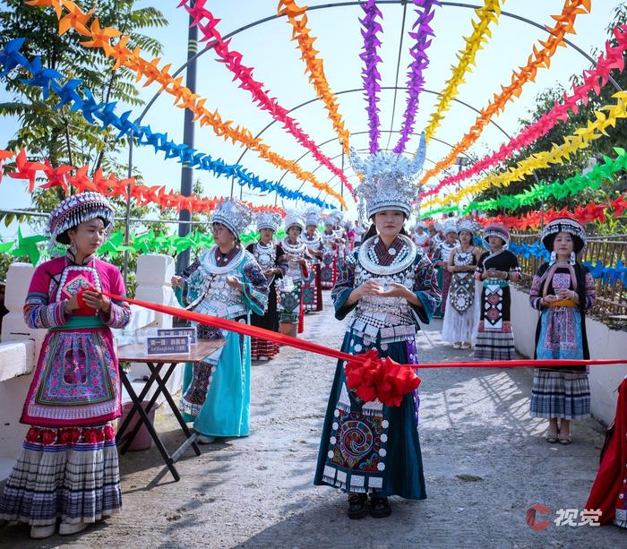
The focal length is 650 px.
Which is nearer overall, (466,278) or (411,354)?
(411,354)

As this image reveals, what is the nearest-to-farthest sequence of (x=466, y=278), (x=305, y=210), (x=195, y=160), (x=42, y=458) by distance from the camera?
1. (x=42, y=458)
2. (x=195, y=160)
3. (x=466, y=278)
4. (x=305, y=210)

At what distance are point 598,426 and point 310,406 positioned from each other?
2.75m

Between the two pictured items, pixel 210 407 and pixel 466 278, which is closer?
pixel 210 407

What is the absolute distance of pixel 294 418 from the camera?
618 centimetres

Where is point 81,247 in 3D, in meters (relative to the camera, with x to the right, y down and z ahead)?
(-1.31, -0.15, 3.64)

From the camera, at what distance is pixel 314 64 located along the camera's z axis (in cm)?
626

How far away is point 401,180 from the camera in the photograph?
158 inches

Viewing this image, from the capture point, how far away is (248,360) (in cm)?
566

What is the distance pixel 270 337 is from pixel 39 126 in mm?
8413

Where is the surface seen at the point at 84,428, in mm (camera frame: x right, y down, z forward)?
(-1261, 849, 3572)

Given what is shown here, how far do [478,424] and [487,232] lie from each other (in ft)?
11.4

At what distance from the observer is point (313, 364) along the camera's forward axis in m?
8.91

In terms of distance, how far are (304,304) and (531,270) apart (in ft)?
18.4

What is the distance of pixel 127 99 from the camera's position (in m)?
12.1

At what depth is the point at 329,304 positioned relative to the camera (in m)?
16.5

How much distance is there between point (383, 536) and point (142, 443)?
226 cm

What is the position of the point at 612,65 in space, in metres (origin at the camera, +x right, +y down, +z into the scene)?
(2.52, -1.76, 5.48)

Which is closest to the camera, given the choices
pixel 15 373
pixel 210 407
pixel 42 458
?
pixel 42 458

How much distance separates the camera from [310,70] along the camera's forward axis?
6.38m

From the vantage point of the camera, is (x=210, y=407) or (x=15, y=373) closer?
(x=15, y=373)

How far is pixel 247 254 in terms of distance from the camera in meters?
5.69

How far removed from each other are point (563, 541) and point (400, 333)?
147cm
